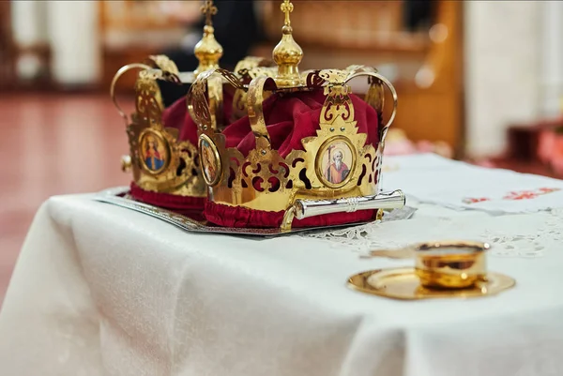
What depth does the camera see the gold saucer dish at? Use m. Just the number.
Answer: 1.21
Measured from the camera, is point <155, 117> farther than point <235, 300>?
Answer: yep
Could you check if the silver tray is closer to the camera than 0.7 m?
Answer: nope
Is it more than 0.87 m from the camera to the religious icon portrait at <209, 160>?
Answer: yep
Tell me the distance from the viewpoint to point <156, 253>. Use m. Just the number.
Answer: 1.46
What is the distance between the camera and point <221, 106>? Use m. Just the number.
Answer: 1.69
Determine the distance from the religious icon portrait at <209, 160> to the silver tray at <210, 227>. Use m. Just the number.
Answer: 0.09
